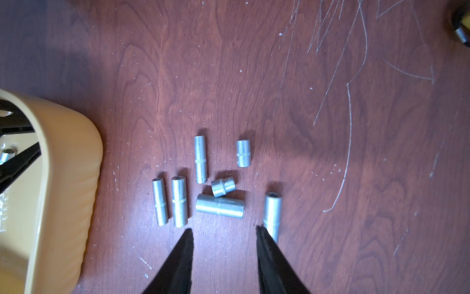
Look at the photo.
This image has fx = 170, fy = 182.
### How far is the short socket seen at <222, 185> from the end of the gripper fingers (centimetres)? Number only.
6.5

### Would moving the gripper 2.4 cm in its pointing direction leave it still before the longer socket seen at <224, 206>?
Yes.

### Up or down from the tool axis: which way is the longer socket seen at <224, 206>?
down

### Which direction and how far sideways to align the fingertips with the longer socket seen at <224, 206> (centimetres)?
0.5 to the left

